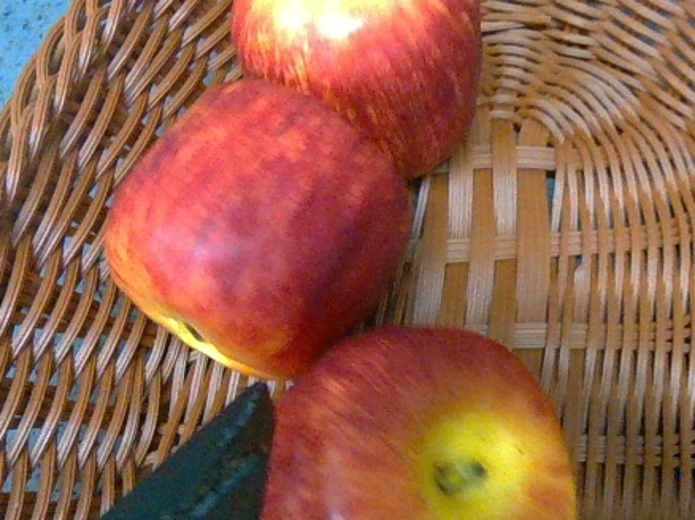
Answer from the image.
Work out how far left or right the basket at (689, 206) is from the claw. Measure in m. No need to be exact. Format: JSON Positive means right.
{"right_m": 0.07}
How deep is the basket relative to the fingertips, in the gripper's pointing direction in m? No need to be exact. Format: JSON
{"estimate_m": 0.11}
